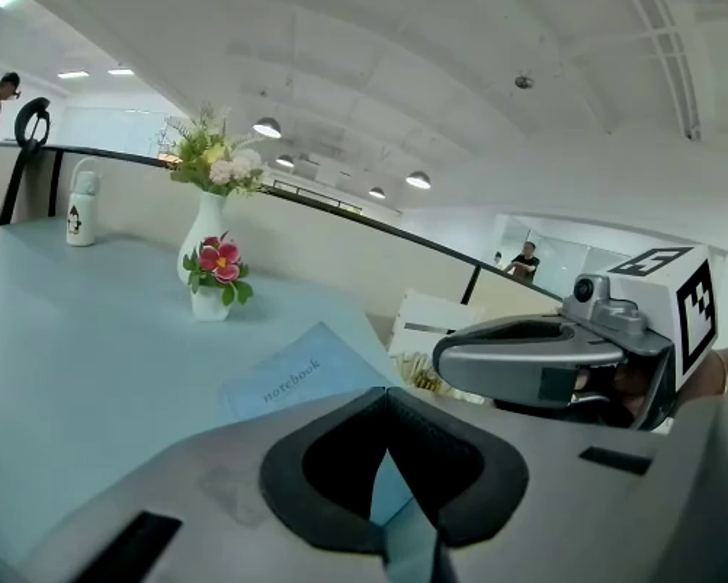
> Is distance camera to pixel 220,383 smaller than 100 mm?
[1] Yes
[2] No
[2] No
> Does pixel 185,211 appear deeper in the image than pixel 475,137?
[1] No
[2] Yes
[1] No
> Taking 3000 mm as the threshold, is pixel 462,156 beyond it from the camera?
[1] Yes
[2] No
[1] Yes
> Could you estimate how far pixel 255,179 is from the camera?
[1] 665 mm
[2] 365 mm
[2] 365 mm
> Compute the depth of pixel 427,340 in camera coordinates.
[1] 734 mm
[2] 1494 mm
[1] 734 mm
